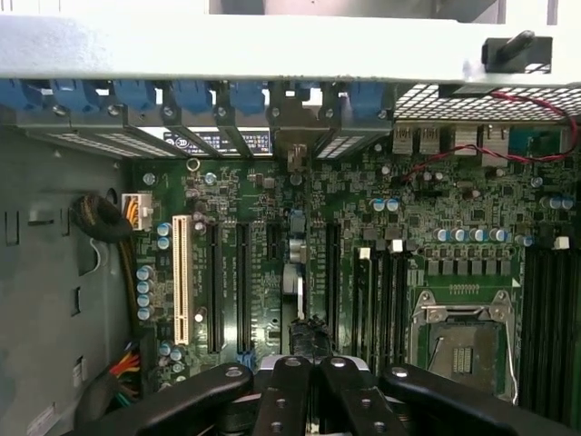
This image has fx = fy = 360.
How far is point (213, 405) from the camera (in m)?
0.090
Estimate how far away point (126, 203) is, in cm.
21.7
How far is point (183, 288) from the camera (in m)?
0.235
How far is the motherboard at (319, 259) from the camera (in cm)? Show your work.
True size ≈ 28.7 cm
Edges: (137, 254), (543, 267)
Size in pixels = √((543 − 137)² + (267 − 254)²) = 406 px
Distance = focal length × true size / size in pixels = 360 × 28.7 / 406 = 25.4 cm
